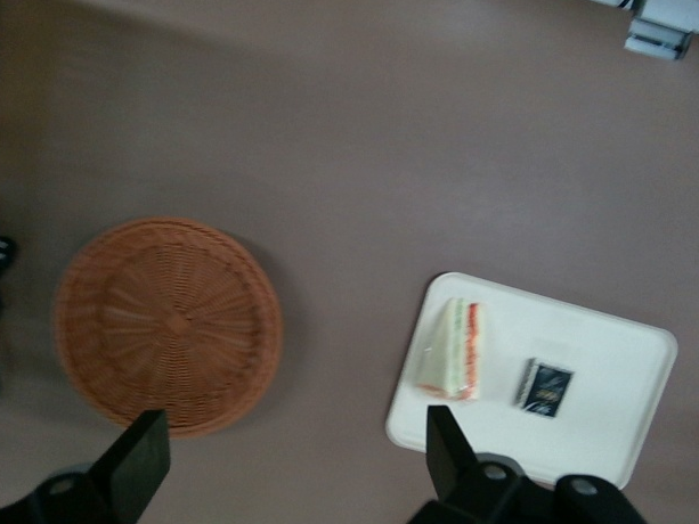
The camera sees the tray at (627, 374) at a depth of 24.9 inches.
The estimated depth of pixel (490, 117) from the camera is 23.5 inches.
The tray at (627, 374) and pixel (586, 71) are 17.0 inches apart.
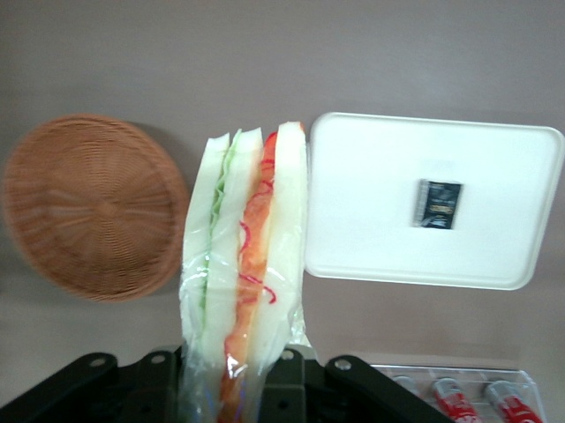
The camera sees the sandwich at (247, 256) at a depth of 5.2 inches.
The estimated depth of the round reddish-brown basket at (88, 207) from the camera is 22.0 inches.
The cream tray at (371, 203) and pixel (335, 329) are 9.2 inches apart.
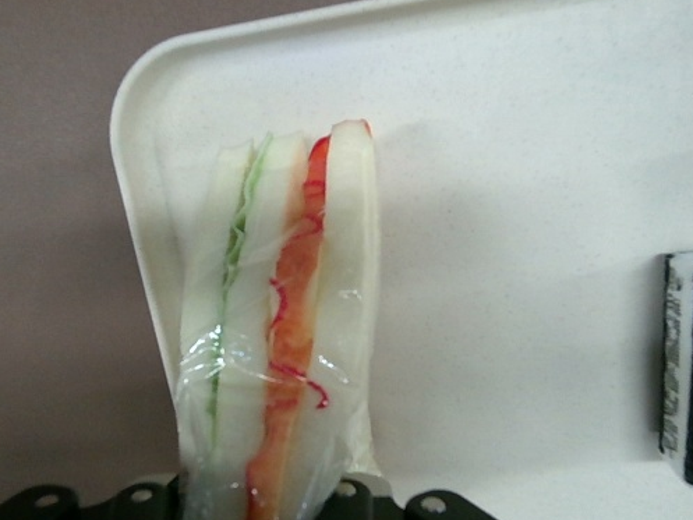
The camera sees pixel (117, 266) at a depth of 8.4 inches.
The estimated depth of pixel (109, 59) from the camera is 7.7 inches.
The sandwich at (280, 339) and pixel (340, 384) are 0.7 inches apart.
